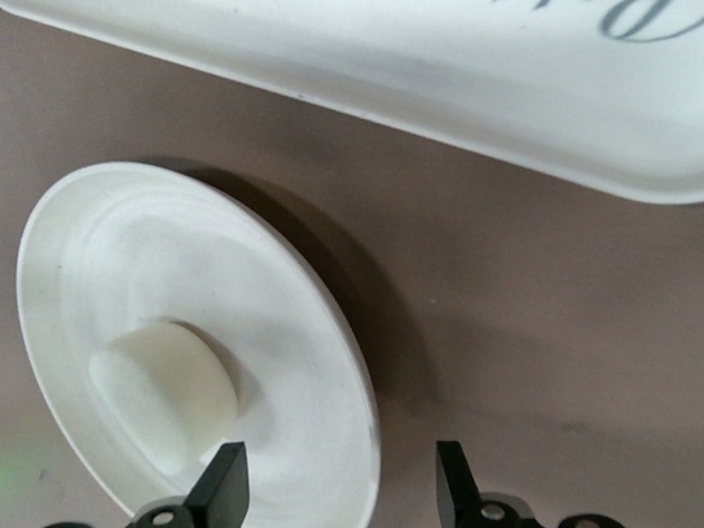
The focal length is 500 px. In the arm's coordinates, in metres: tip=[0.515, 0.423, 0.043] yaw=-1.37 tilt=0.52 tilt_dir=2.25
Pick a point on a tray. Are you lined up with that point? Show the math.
Tray: pixel (621, 82)
Spot straight below the gripper: (371, 425)
Error right in the picture ≈ 0.066 m
Error up in the picture ≈ 0.116 m
Picture right, in the arm's axes = (cos(yaw), sin(yaw)) = (cos(-1.37), sin(-1.37)) = (0.199, -0.980)
Picture up, in the arm's axes = (-sin(yaw), cos(yaw)) = (0.980, 0.199)
Move = error right × picture right + error up × picture up = 0.066 × (0.199, -0.980) + 0.116 × (0.980, 0.199) = (0.127, -0.042) m
Goal = tip + move = (0.515, 0.423) + (0.127, -0.042) = (0.642, 0.381) m
Distance to move = √(0.127² + (-0.042)²) = 0.134 m
Lined up (within 0.02 m)? 0.134 ≥ 0.02, so no
